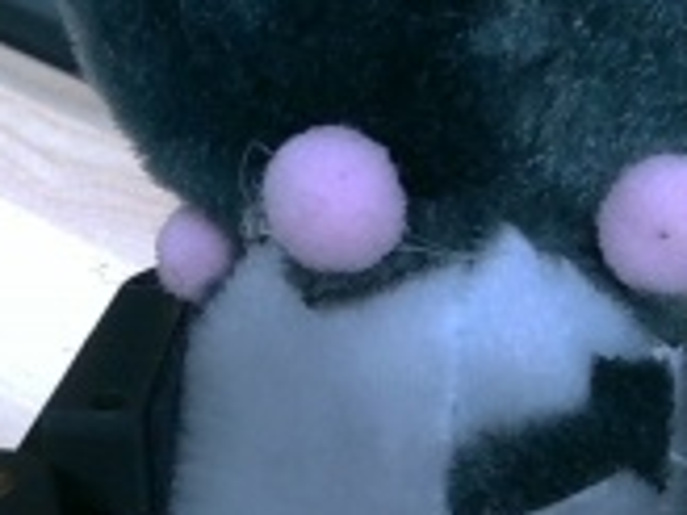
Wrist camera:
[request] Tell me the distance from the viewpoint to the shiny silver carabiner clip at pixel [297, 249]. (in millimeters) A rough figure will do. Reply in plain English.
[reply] I can't tell, because I don't see any shiny silver carabiner clip.
[request] dist the point at [249, 131] to the small plush toy at pixel [458, 215]? (in millimeters) A rough figure will do. Reply in plain English.
[reply] The small plush toy at pixel [458, 215] lies at a distance from the point at [249, 131] of about 18 millimetres.
